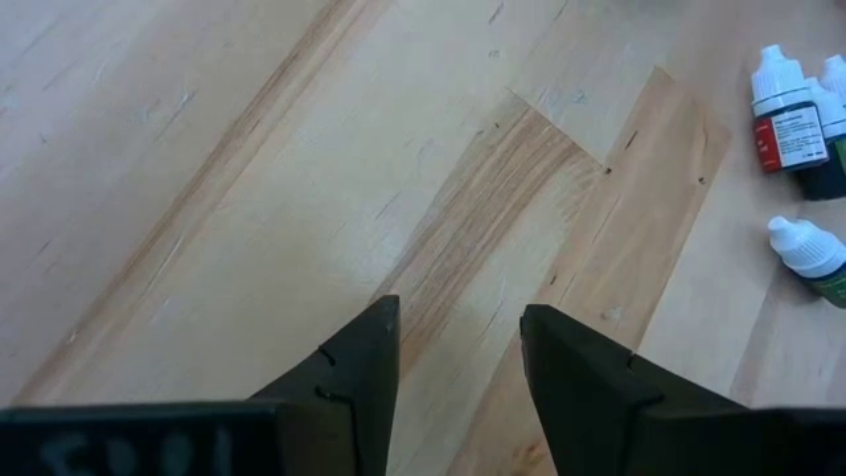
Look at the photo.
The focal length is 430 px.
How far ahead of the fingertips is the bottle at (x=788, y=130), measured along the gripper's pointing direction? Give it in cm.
6.4 centimeters
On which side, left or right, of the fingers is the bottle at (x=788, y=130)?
Right
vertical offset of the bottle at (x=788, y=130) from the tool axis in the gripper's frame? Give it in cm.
Up: 4.1 centimeters
